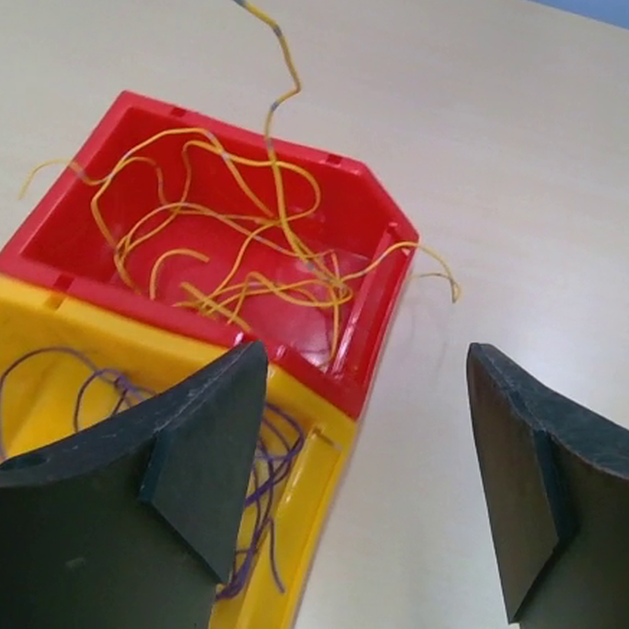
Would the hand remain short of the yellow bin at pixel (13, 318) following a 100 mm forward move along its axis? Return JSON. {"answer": false}
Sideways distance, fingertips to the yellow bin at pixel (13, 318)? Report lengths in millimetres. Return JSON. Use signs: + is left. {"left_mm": 167}
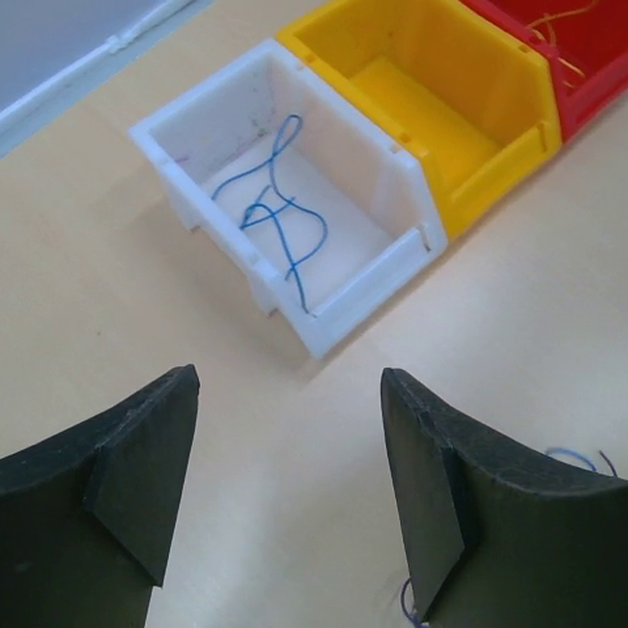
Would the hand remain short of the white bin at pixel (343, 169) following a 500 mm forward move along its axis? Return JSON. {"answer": false}
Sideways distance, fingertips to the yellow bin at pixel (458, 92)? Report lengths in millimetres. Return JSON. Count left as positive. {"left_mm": -123}
